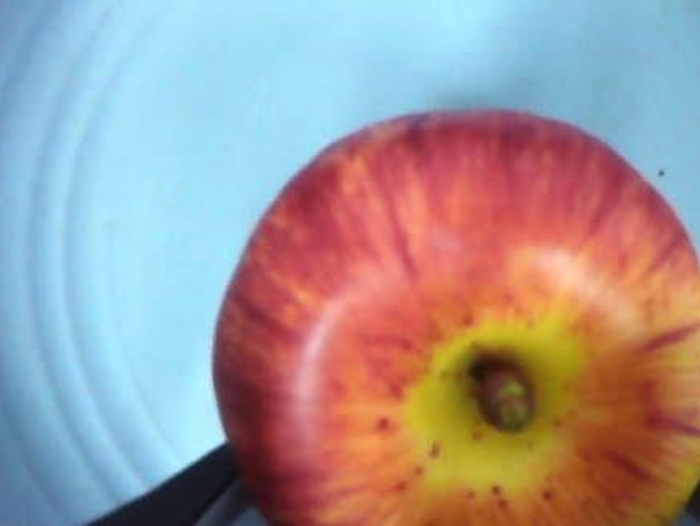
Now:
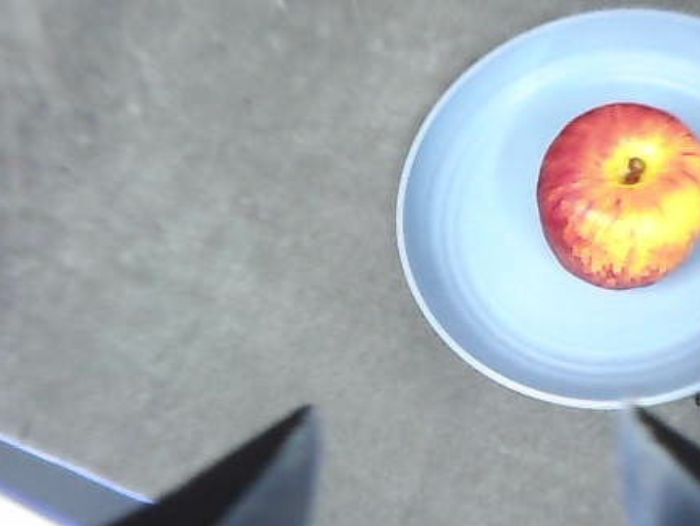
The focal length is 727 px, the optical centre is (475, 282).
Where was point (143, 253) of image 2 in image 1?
out of view
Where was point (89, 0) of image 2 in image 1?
out of view
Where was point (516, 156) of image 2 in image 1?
[203, 111]
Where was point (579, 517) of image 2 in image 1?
out of view
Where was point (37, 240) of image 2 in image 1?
out of view
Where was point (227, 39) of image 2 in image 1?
out of view
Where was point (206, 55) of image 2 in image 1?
out of view
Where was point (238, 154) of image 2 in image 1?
out of view
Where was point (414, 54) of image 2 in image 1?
out of view
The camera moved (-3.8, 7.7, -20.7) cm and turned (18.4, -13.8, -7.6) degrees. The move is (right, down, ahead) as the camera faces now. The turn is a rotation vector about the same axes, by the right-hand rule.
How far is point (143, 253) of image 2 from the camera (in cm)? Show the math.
Match in image 1: out of view, so can't triangulate
Depth ≈ 41.2 cm
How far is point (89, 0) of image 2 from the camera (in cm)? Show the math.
Match in image 1: out of view, so can't triangulate
Depth ≈ 49.0 cm
